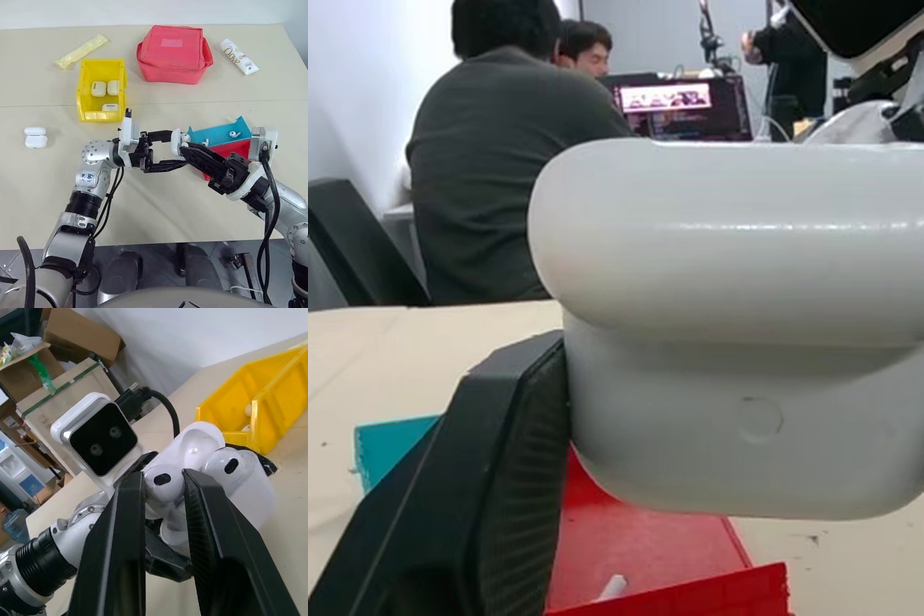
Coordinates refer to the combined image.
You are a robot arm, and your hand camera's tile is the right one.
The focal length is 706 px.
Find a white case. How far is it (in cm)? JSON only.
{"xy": [771, 344], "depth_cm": 8.2}
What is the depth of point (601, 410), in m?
0.09
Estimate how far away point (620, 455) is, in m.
0.09
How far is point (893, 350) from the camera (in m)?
0.08
